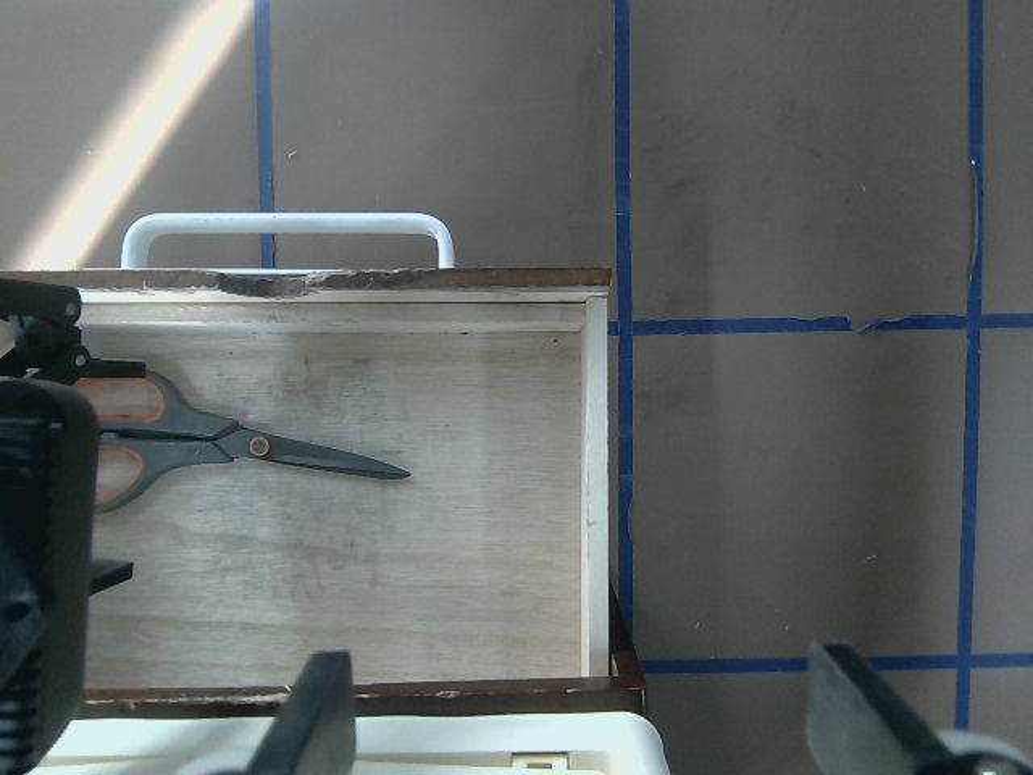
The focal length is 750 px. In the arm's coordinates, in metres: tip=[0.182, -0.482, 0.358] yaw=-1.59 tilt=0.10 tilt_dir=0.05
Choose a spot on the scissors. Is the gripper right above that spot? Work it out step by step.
Scissors: pixel (155, 435)
Where the gripper would land: (550, 496)
Offset right in the picture ≈ -0.208 m
Offset up in the picture ≈ 0.038 m
Picture right, in the arm's axes = (cos(yaw), sin(yaw)) = (cos(-1.59), sin(-1.59)) = (-0.019, -1.000)
Picture up, in the arm's axes = (-sin(yaw), cos(yaw)) = (1.000, -0.019)
Move = offset right × picture right + offset up × picture up = -0.208 × (-0.019, -1.000) + 0.038 × (1.000, -0.019) = (0.042, 0.207) m
Target = tip + move = (0.182, -0.482) + (0.042, 0.207) = (0.224, -0.275) m
Length of the move = √(0.042² + 0.207²) = 0.211 m
Lined up (within 0.02 m)? 0.211 ≥ 0.02, so no
